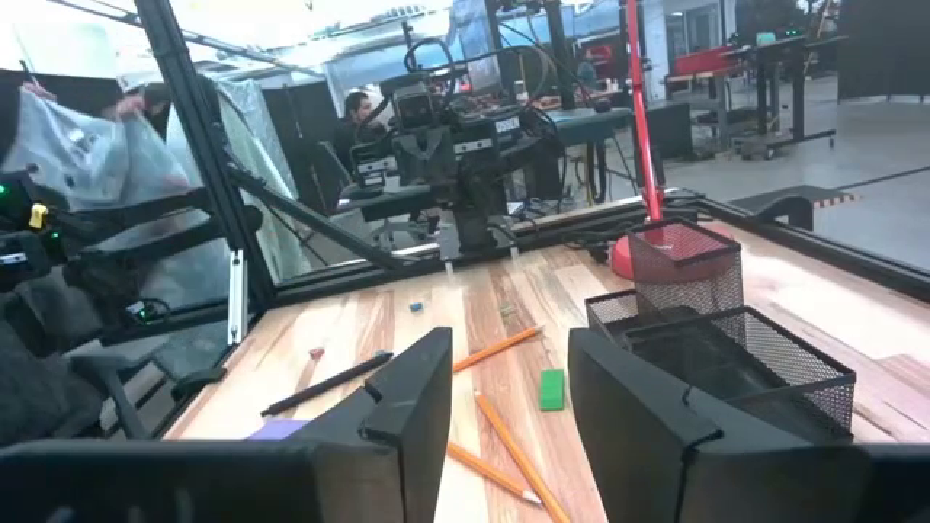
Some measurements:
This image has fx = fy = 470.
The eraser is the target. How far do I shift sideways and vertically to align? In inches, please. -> Right by 2.4 in / down by 7.5 in.
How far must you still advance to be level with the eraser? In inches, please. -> Roughly 9.9 in.
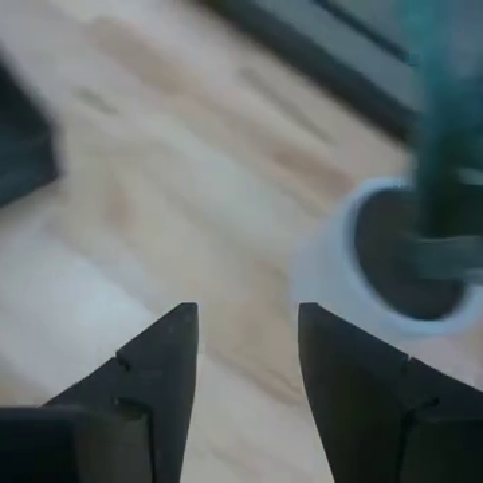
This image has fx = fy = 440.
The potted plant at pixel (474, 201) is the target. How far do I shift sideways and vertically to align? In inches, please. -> Right by 3.1 in / up by 0.7 in.
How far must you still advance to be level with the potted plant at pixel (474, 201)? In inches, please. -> Roughly 1.8 in.
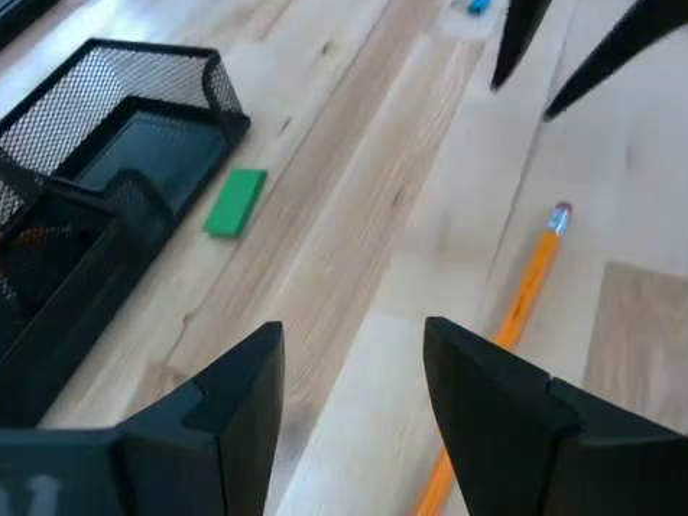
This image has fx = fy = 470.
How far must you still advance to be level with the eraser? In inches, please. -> Roughly 6.0 in.
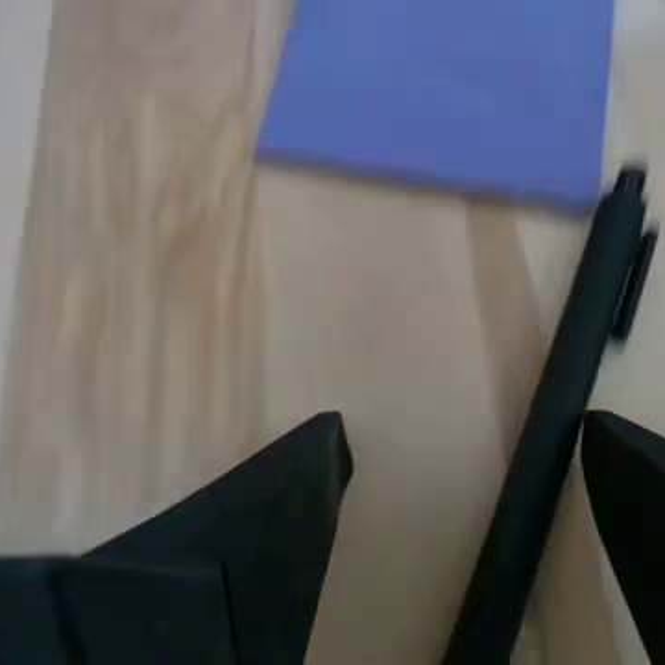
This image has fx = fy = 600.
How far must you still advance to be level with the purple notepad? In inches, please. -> Roughly 2.0 in.
